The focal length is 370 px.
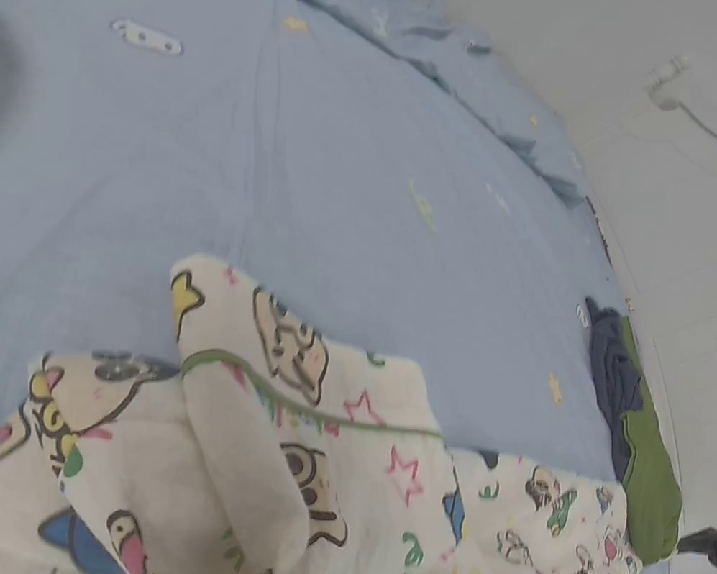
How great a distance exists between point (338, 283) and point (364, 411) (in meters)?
0.077

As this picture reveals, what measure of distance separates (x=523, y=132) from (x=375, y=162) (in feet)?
1.705

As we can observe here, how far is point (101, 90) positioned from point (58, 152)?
5.8 cm

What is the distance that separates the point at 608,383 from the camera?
0.488 meters

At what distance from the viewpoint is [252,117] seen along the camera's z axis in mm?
236

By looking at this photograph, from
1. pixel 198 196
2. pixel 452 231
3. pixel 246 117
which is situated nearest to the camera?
pixel 198 196

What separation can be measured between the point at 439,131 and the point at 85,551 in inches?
19.78

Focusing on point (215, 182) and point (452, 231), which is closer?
point (215, 182)

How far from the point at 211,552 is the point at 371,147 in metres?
0.311

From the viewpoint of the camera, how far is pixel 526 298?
15.96 inches

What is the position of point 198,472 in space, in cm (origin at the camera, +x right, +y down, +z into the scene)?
(-3.9, 4.5, 7.9)

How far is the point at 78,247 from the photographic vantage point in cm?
12.2

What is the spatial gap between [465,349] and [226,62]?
0.885 feet

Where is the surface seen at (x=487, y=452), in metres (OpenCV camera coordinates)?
(0.087, 0.100, 0.222)

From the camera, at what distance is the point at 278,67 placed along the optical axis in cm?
29.4

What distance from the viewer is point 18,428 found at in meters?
0.076

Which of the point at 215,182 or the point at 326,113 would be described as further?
the point at 326,113

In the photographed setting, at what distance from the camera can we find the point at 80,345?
0.349 feet

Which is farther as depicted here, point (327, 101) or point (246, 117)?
point (327, 101)

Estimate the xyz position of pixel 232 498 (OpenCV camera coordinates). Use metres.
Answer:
(-0.029, 0.051, 0.076)

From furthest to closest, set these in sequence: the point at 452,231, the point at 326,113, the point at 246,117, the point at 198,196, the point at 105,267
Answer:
the point at 452,231 > the point at 326,113 > the point at 246,117 > the point at 198,196 > the point at 105,267

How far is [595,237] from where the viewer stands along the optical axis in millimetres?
986

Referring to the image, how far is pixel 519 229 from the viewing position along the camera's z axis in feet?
1.613
